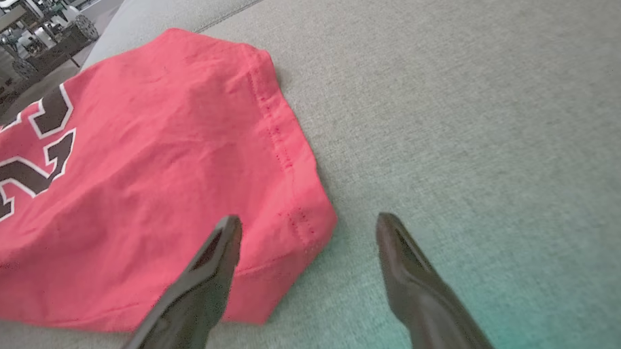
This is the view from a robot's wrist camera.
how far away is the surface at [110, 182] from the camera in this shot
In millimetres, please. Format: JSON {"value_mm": 157}
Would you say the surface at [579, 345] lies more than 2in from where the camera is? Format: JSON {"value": true}
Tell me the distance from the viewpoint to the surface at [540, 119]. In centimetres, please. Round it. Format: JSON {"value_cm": 14}
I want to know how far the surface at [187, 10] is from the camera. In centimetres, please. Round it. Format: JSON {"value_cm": 59}
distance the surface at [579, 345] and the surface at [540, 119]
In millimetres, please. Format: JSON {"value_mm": 89}
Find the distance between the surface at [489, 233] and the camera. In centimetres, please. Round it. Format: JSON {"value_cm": 12}
